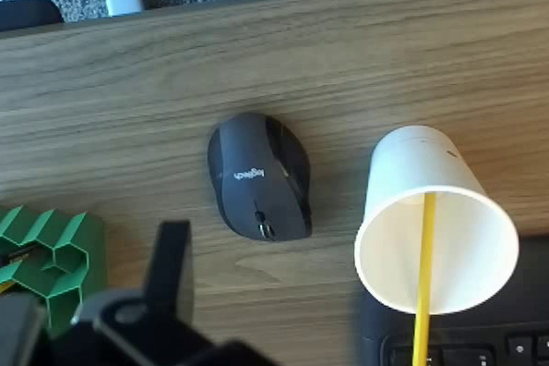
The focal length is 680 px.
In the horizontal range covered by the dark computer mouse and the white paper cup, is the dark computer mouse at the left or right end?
Left
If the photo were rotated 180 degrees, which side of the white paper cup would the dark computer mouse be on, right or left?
Right
